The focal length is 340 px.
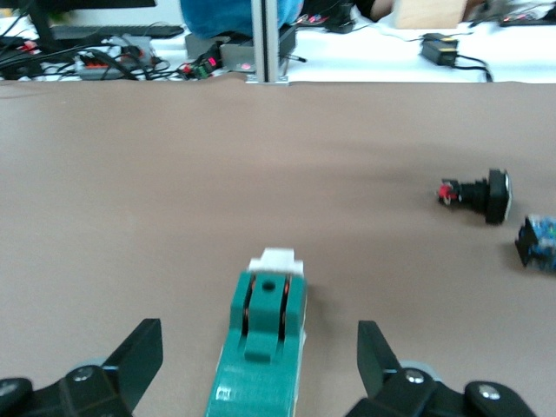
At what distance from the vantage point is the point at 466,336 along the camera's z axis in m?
0.23

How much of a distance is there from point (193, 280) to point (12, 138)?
0.42 metres

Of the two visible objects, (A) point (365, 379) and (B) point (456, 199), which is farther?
(B) point (456, 199)

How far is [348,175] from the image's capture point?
0.39 metres

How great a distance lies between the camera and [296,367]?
183 mm

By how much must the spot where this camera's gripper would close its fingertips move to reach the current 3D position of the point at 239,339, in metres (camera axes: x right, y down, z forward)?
(-0.014, 0.012, 0.031)

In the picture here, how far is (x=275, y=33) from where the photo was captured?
58.8 centimetres

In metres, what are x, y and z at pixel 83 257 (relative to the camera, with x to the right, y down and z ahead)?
(-0.173, 0.040, 0.294)

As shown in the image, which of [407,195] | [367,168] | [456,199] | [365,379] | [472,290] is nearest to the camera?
[365,379]

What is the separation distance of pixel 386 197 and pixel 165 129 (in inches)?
13.03

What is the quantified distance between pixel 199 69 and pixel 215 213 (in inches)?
18.79

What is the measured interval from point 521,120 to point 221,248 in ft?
1.60

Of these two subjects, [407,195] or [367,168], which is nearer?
[407,195]

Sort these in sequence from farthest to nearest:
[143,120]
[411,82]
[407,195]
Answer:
[411,82] → [143,120] → [407,195]

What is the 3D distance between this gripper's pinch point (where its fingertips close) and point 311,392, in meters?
0.07

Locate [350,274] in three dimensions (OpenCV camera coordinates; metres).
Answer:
(0.057, 0.050, 0.274)

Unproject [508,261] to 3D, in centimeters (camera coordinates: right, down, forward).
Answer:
(19.2, 4.2, 28.1)

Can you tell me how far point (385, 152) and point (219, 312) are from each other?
0.30 metres

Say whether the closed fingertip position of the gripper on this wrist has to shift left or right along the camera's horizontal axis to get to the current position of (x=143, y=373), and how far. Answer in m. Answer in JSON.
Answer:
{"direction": "left", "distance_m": 0.044}

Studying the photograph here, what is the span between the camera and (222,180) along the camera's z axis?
1.268 ft

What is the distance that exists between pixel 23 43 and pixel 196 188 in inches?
29.95

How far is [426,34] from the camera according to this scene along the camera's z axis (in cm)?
90.2

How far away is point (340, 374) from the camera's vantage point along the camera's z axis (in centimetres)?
20.9

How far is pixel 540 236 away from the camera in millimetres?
266

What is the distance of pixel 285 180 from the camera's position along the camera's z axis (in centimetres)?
38.4

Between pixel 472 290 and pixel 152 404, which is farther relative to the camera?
pixel 472 290

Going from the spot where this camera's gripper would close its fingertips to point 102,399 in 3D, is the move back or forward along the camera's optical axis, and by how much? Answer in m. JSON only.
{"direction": "back", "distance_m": 0.077}
